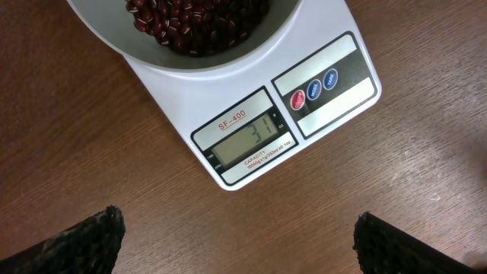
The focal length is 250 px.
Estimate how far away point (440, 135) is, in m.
0.220
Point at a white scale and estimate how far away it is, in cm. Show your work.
Location: (251, 109)
Edges: (174, 127), (353, 19)
Apparent span = √((353 - 174)² + (127 - 19)²) = 209 px
True span ≈ 15.3 cm
Distance = focal length × true span / apparent span = 250 × 15.3 / 209 = 18.3 cm
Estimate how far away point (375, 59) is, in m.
0.204
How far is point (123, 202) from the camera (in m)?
0.222
